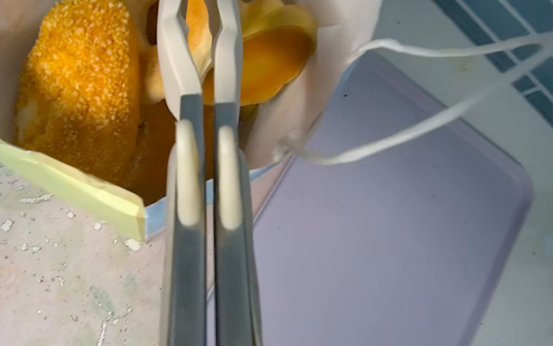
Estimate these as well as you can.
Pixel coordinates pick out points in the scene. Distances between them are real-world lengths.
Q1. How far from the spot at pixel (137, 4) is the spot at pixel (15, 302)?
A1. about 31.6 cm

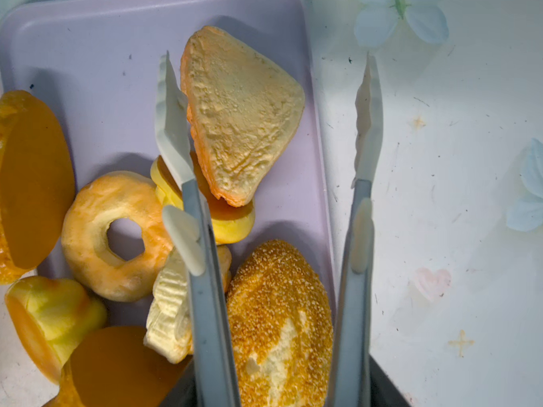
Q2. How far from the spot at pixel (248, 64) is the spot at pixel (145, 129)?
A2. about 11.0 cm

